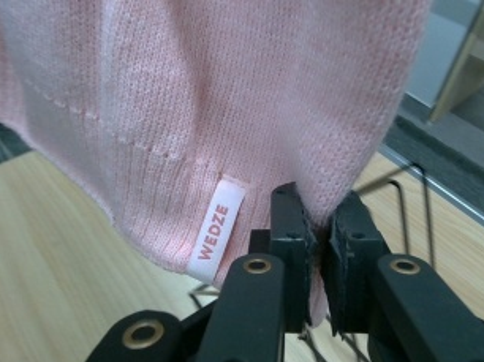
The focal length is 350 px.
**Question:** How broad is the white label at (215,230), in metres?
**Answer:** About 0.01 metres across.

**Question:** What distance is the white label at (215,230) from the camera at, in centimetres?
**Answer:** It's about 13 centimetres away.

